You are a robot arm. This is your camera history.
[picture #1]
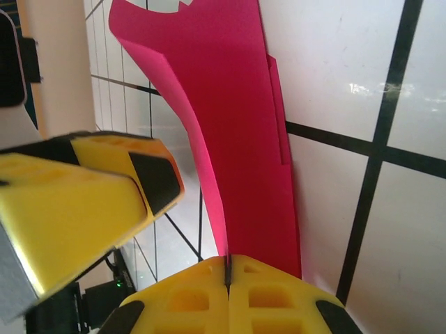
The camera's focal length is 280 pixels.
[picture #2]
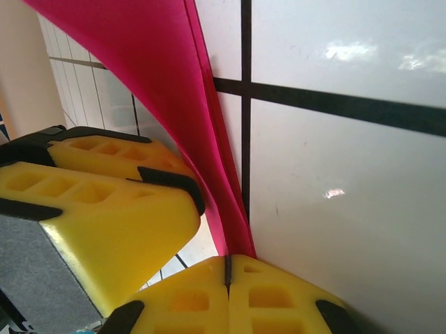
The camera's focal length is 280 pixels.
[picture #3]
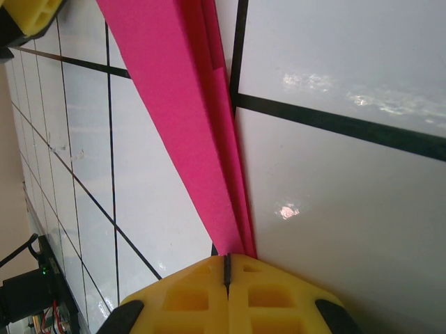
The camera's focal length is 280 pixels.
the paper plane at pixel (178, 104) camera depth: 0.096 metres.
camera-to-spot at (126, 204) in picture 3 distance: 0.165 metres.
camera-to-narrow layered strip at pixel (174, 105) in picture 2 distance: 0.087 metres.
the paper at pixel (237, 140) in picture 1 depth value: 0.102 metres.
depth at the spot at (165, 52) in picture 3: 0.093 metres.
